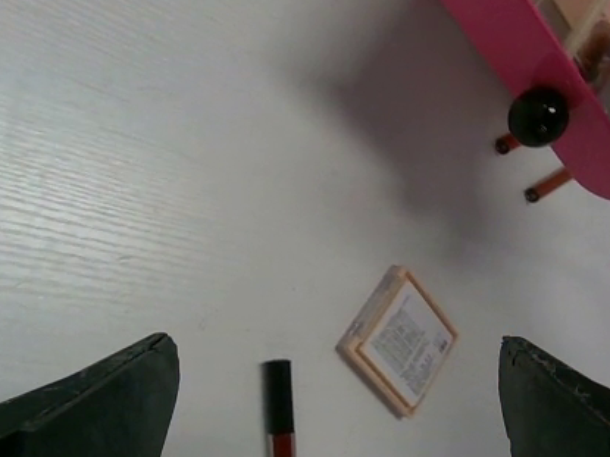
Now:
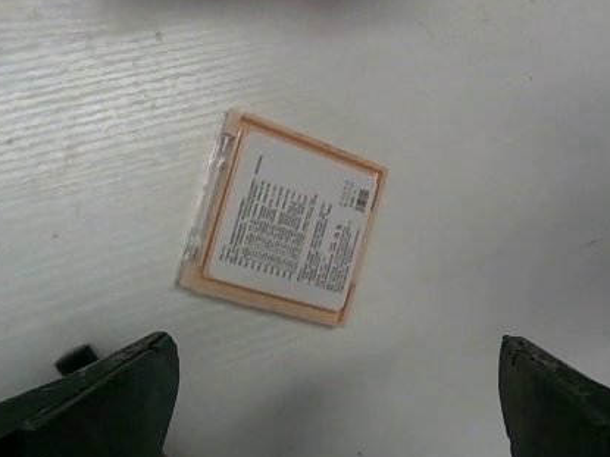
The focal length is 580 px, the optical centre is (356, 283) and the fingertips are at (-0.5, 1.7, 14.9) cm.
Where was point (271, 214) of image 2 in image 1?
[402, 331]
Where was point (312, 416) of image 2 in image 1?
out of view
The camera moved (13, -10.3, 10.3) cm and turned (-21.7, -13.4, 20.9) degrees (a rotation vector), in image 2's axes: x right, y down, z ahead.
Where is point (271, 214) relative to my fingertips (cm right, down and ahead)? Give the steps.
In image 1: (402, 331)
Lens distortion: small
Corrected for the turn = (402, 331) rotated by (21.7, 13.4, -20.9) degrees = (521, 58)
Parallax in x = 521 - 271 = 250 px
Pixels from centre = 521 - 356 = 165 px
Depth = (focal length × move right - pixels from centre × move ahead) / parallax = (580 × 13 - 165 × 10.3) / 250 = (7540 - 1699.5) / 250 = 5840.5 / 250 = 23.4 cm
Right of the camera = (x - centre x) × depth / focal length = (271 - 356) × 23.4 / 580 = -3.4 cm
Down from the camera = (y - centre y) × depth / focal length = (214 - 283) × 23.4 / 580 = -2.8 cm
From the fingertips = (right, down, depth) - fingertips = (-3.4, -2.8, 23.4) - (-0.5, 1.7, 14.9) = (-2.9, -4.5, 8.5) cm
Would closing now pinch that exact spot? no
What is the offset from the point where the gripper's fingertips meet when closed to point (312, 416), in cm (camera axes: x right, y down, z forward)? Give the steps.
In image 1: out of view, so can't triangulate
Depth by eye ≈ 25.2 cm
Right of the camera = (x - centre x) × depth / focal length = (312 - 356) × 25.2 / 580 = -1.9 cm
Down from the camera = (y - centre y) × depth / focal length = (416 - 283) × 25.2 / 580 = 5.8 cm
From the fingertips = (right, down, depth) - fingertips = (-1.9, 5.8, 25.2) - (-0.5, 1.7, 14.9) = (-1.4, 4.1, 10.3) cm
Would closing now pinch that exact spot? no
